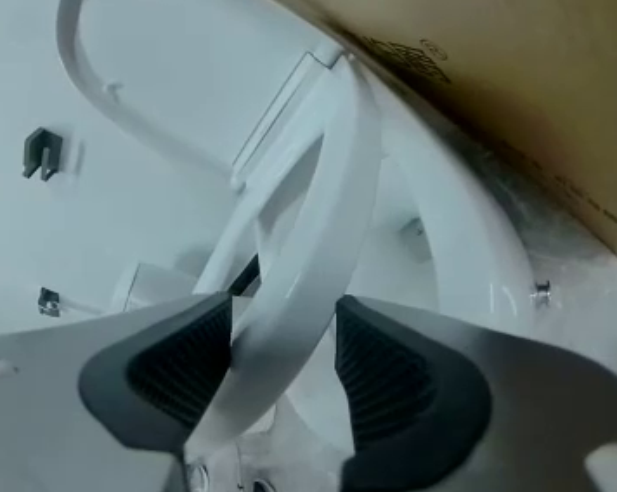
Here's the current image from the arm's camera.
Input: What distance separates point <111, 21> from the camera, in cm? A rough figure will do.
Output: Roughly 29 cm from the viewpoint.
Input: What distance separates point <238, 191> from the camera, in cm? A rough figure will do.
Output: Roughly 56 cm from the viewpoint.
Input: What distance separates point <58, 123> from the camera, in cm? A rough figure will do.
Output: Roughly 58 cm from the viewpoint.
Input: What distance separates point <75, 59> from the camera, in cm? A rough figure will do.
Output: Roughly 32 cm from the viewpoint.
Input: What distance separates point <66, 19> from the camera, in cm? A rough figure will do.
Output: Roughly 26 cm from the viewpoint.
Input: What distance separates point <85, 54> from the camera, in cm? A rough figure will do.
Output: Roughly 33 cm from the viewpoint.
Input: Q: distance between point <59, 106> and point <58, 123>, in cm? A rough figure will do.
Output: roughly 7 cm
Input: depth of point <59, 106>
(Unit: cm) A rough figure will do.
Output: About 54 cm.
